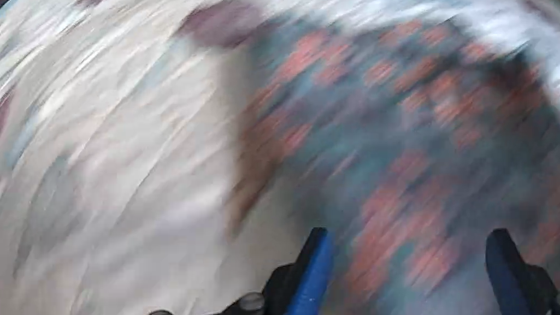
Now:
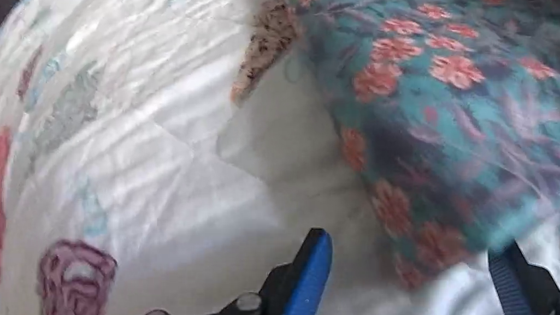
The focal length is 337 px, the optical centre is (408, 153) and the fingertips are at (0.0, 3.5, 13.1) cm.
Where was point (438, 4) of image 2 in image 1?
[415, 154]
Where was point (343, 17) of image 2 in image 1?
[325, 189]
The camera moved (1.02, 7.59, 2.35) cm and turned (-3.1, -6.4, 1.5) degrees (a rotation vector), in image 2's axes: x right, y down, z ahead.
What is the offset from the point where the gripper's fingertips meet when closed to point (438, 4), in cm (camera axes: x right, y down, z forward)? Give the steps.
Same point in image 1: (415, 154)
Lens distortion: too large to triangulate
Depth ~ 18.8 cm
Right of the camera ~ 1.8 cm
Down from the camera ~ -9.0 cm
Offset = (right, down, depth) - fingertips = (1.8, -9.0, 18.8) - (0.0, 3.5, 13.1) = (1.8, -12.5, 5.7) cm
If I closed now, would that point be between the fingertips? no
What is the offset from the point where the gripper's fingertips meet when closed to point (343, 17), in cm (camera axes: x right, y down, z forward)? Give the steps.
Same point in image 1: (325, 189)
Lens distortion: small
With the camera's turn undone = (325, 189) rotated by (3.1, 6.4, -1.5) degrees = (365, 172)
Shift in y = 172 - 17 = 155 px
Pixels from centre = 172 - 153 = 19 px
Depth = (focal length * move down - pixels from centre * move ahead) / shift = (337 * 7.59 - 19 * 2.35) / 155 = (2557.83 - 44.65) / 155 = 2513.18 / 155 = 16.2 cm
Right of the camera ~ -3.4 cm
Down from the camera ~ -7.1 cm
Offset = (right, down, depth) - fingertips = (-3.4, -7.1, 16.2) - (0.0, 3.5, 13.1) = (-3.4, -10.6, 3.1) cm
If I closed now, would that point be between the fingertips? no
